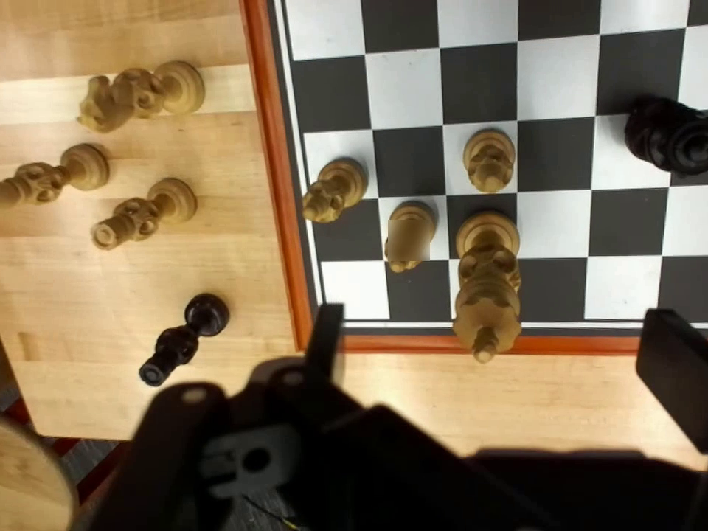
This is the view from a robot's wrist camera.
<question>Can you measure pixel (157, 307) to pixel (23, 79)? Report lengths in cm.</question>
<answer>Estimated: 17.1 centimeters.</answer>
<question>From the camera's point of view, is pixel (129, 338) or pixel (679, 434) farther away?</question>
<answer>Pixel (129, 338) is further away.</answer>
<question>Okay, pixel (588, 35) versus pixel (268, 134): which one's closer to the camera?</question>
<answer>Pixel (588, 35), by the look of it.</answer>
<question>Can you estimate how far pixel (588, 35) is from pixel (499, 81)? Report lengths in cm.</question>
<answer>Estimated: 4.7 centimeters.</answer>
